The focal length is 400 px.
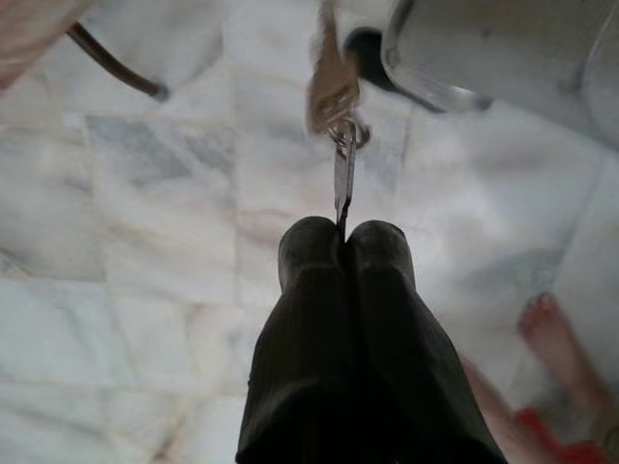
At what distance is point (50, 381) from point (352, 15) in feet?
3.414

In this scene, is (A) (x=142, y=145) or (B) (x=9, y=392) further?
(B) (x=9, y=392)

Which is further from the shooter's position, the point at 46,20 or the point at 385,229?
the point at 46,20

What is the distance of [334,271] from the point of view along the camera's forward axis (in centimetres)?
7.2

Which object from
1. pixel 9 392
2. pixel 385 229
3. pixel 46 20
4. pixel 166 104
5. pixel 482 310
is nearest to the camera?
pixel 385 229

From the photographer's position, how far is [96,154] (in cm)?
69.8

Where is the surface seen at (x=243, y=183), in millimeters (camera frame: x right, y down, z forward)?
(-124, -84, 697)

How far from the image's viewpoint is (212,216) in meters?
0.729

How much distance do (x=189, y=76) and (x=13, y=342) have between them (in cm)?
76.3

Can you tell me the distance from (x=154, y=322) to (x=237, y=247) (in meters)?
0.279

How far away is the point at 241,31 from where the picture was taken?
59.7 cm

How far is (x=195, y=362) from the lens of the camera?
88.2 centimetres

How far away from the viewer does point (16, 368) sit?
927 mm

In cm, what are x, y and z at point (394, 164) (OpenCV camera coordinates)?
(13.8, -11.1, 66.2)

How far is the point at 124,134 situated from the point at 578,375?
1037mm

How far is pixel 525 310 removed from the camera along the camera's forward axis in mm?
786

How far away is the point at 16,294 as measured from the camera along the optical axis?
33.69 inches

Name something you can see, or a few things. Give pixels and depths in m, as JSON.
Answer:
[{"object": "pale veined marble floor", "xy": [145, 242], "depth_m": 0.769}]
